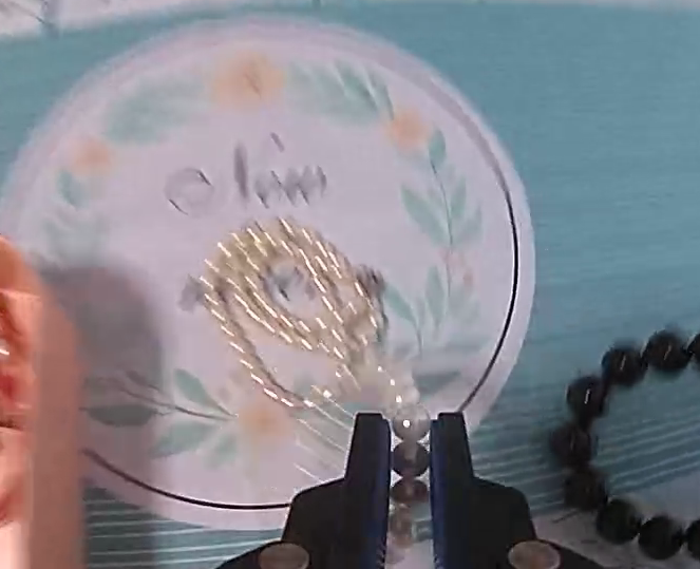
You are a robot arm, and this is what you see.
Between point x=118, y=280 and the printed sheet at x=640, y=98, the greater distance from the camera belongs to the printed sheet at x=640, y=98.
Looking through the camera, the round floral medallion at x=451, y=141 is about 25 cm away.
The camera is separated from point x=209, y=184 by 24 cm.
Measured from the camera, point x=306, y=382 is 21 cm away.
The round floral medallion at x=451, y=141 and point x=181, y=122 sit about 11 cm from each other.
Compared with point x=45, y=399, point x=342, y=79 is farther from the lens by 9 cm.
